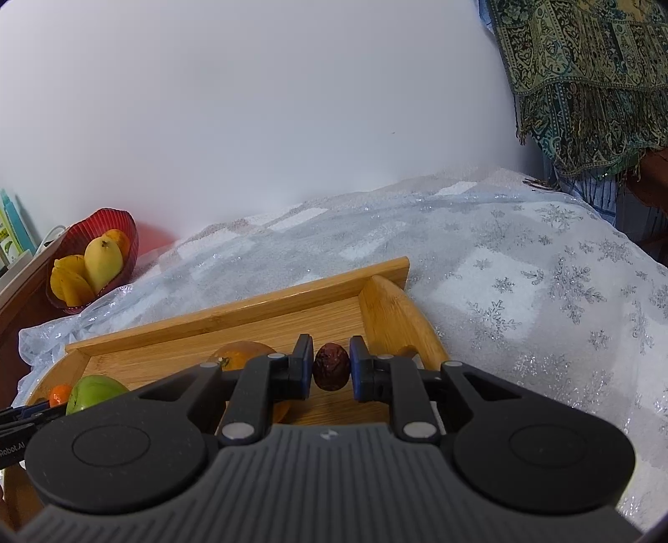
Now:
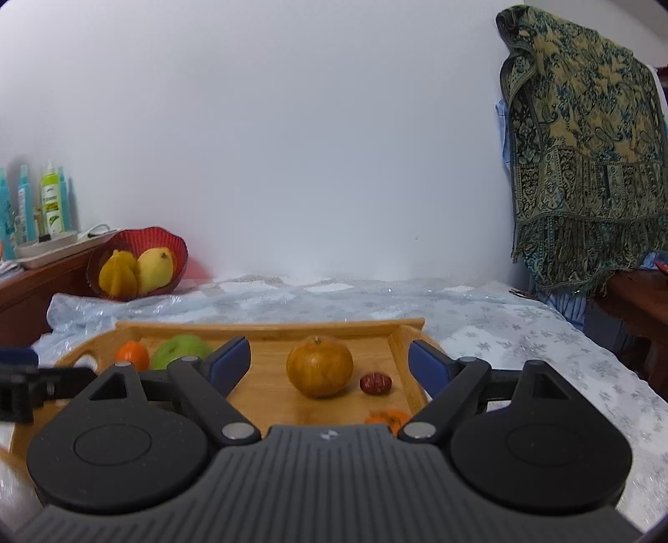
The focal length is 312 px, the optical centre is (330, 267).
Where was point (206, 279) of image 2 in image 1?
[168, 245]
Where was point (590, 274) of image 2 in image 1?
[617, 153]
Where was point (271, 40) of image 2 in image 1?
out of view
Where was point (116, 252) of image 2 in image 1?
[56, 262]
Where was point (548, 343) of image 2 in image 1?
[591, 263]
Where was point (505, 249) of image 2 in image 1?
[507, 128]
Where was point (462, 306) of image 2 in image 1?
[466, 215]
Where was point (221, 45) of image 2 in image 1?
out of view
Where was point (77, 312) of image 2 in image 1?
[43, 340]
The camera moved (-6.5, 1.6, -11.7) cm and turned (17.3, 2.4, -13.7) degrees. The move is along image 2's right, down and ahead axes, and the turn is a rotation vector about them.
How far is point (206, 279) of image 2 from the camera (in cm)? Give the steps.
In image 1: (168, 245)
Lens distortion: too large to triangulate
Estimated depth ≈ 67.8 cm
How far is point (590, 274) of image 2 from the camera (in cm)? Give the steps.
In image 1: (617, 153)
Lens distortion: too large to triangulate
Estimated depth ≈ 47.9 cm
